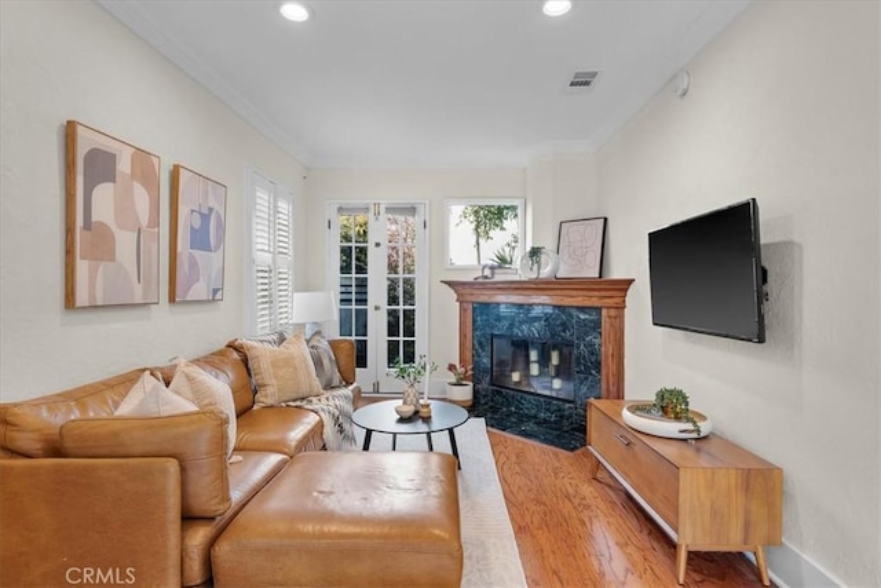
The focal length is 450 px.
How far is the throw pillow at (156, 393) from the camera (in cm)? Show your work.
Endpoints: (115, 410), (198, 410)
Real span: about 32.6 cm
Span in pixels = 198 - 115 = 83 px
Distance from the camera = focal length * real span / span in pixels = 450 * 32.6 / 83 = 176.7 cm
